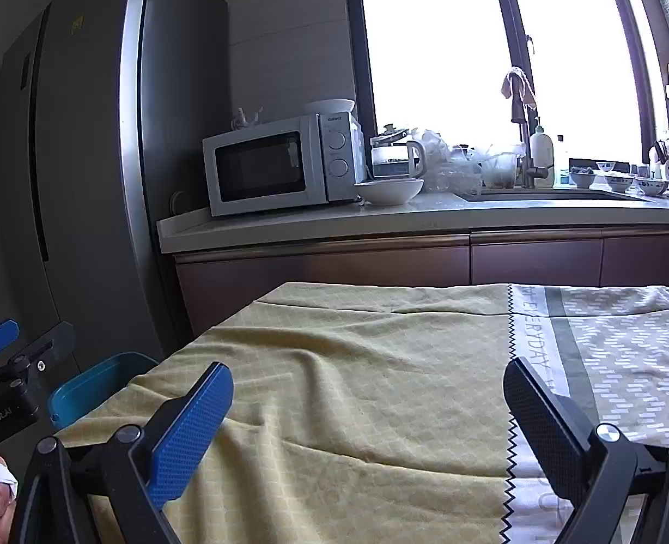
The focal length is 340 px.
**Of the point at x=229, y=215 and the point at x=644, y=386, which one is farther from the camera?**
It would be the point at x=229, y=215.

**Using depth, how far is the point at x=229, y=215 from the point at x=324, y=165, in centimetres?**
About 32.2 centimeters.

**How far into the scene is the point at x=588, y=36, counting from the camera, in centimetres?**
The camera is 90.9 centimeters from the point at x=588, y=36.

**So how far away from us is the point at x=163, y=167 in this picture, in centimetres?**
It's 82.3 centimeters away.

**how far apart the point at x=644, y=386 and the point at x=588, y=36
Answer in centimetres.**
It's about 165.8 centimeters.

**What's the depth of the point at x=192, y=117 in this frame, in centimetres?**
94.6 centimeters.

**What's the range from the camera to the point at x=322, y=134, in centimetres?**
Around 84.3 centimeters.

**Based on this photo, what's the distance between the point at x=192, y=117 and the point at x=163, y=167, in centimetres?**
approx 24.3 centimeters

